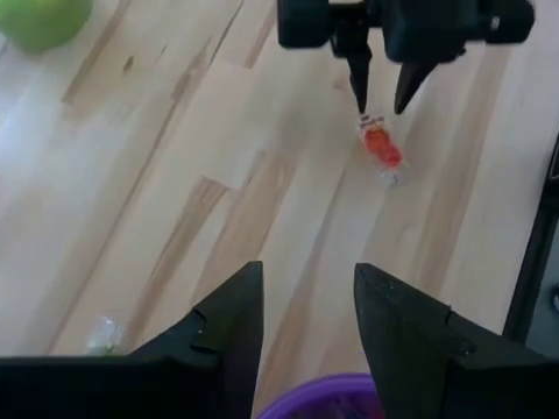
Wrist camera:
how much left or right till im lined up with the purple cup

right by 1.2 centimeters

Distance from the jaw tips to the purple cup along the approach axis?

about 6.3 centimeters

